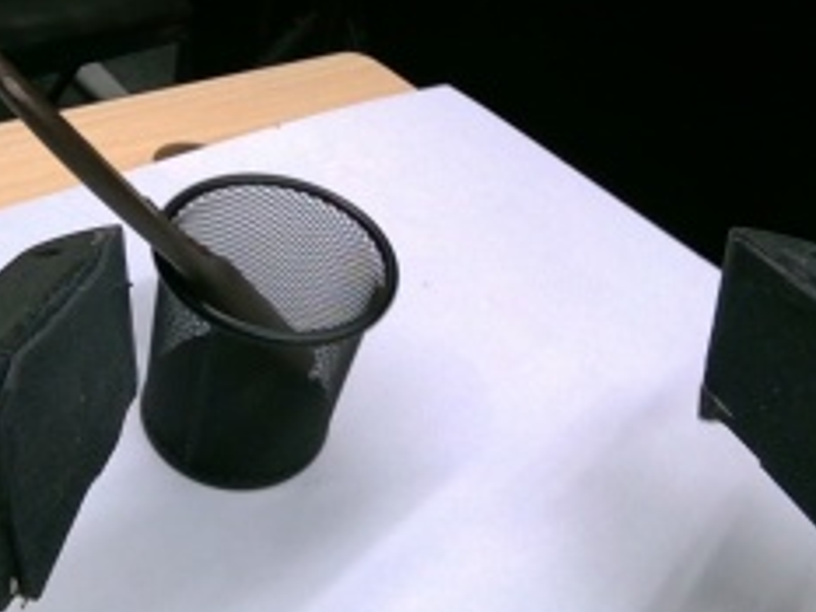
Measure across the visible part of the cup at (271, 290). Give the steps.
Real size ≈ 12.8 cm
Edge pixels: (229, 489), (295, 181)
Apparent size = √((295 - 229)² + (489 - 181)²) = 315 px
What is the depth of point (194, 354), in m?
0.266
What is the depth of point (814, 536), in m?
0.379
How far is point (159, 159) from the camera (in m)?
0.480
